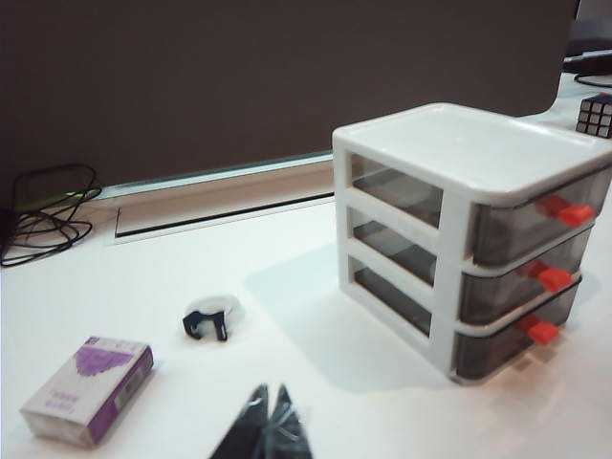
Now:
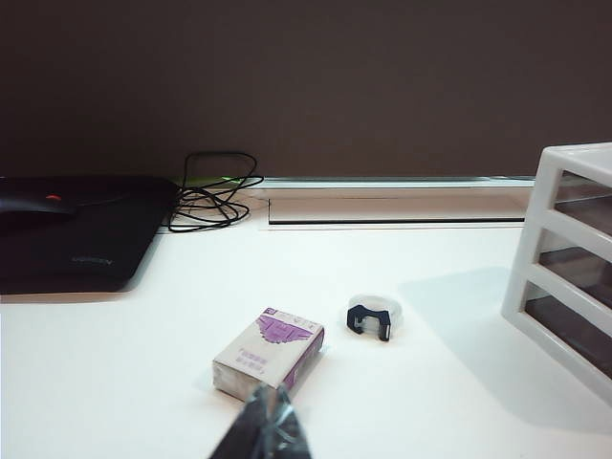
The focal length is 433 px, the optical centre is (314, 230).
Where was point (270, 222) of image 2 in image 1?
[116, 235]
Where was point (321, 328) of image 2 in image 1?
[146, 347]
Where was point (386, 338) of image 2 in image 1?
[224, 338]
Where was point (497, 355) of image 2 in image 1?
[329, 330]
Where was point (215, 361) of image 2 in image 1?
[23, 411]
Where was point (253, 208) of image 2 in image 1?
[99, 222]
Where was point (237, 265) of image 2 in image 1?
[74, 291]
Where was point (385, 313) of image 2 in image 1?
[220, 314]
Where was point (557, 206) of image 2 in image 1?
[355, 183]
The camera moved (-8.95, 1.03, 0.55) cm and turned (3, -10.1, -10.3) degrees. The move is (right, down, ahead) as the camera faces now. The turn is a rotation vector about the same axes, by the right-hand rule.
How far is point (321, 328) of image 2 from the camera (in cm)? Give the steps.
In image 1: (146, 347)
Lens distortion: small
With the camera's turn undone = (146, 347) rotated by (-3, 10.1, 10.3) degrees = (208, 340)
Parallax in x = 208 − 321 = -113 px
Pixels from centre = 208 − 314 = -106 px
Depth = (focal length × move right − pixels from centre × move ahead) / parallax = (433 × (-8.95) − (-106) × 0.55) / (-113) = (-3875.35 − (-58.3)) / (-113) = -3817.05 / (-113) = 33.8 cm
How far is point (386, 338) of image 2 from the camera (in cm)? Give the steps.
In image 1: (224, 338)
Lens distortion: small
With the camera's turn undone = (224, 338) rotated by (-3, 10.1, 10.3) degrees = (281, 348)
Parallax in x = 281 − 386 = -105 px
Pixels from centre = 281 − 314 = -33 px
Depth = (focal length × move right − pixels from centre × move ahead) / parallax = (433 × (-8.95) − (-33) × 0.55) / (-105) = (-3875.35 − (-18.15)) / (-105) = -3857.2 / (-105) = 36.7 cm
